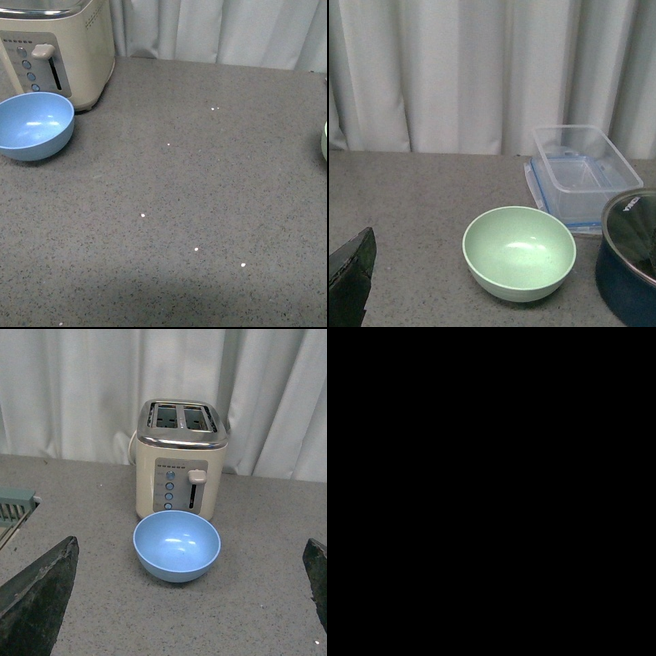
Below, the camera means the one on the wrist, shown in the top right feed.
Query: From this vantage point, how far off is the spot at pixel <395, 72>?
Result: Approx. 59.7 centimeters
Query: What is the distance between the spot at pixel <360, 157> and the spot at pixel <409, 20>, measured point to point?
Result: Approx. 29.0 centimeters
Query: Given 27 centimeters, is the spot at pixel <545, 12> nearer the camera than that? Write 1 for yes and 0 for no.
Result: 0
